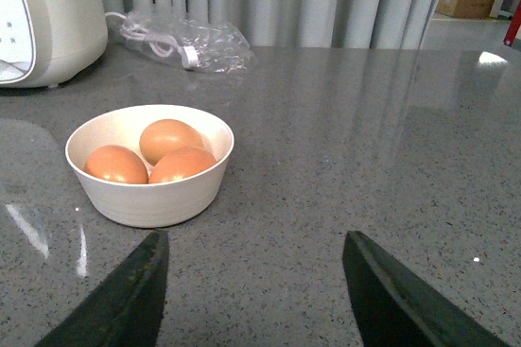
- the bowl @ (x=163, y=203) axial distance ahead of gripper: 113 millimeters
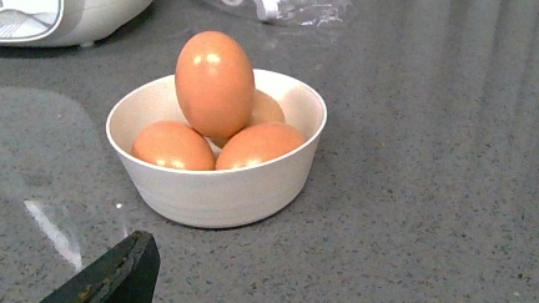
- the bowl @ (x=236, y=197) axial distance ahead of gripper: 115 millimeters
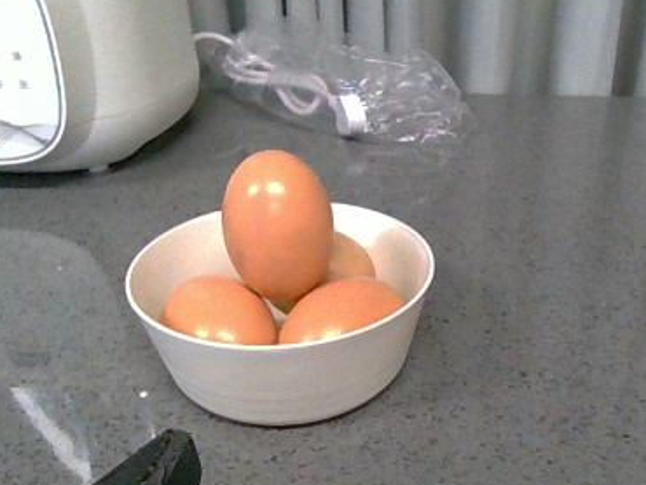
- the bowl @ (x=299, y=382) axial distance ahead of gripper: 115 millimeters
